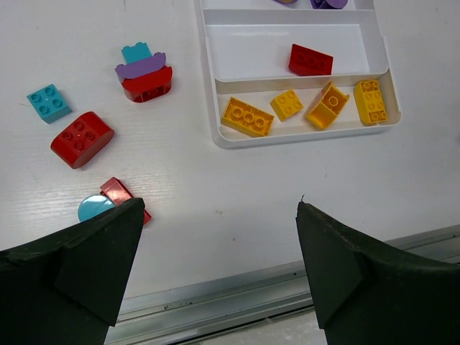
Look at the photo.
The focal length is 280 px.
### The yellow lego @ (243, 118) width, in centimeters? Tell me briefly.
It's about 3.7 cm across.

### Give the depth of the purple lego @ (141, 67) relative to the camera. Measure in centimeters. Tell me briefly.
I'd estimate 33.4 cm.

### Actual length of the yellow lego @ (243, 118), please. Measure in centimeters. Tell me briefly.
I make the yellow lego @ (243, 118) about 6.3 cm.

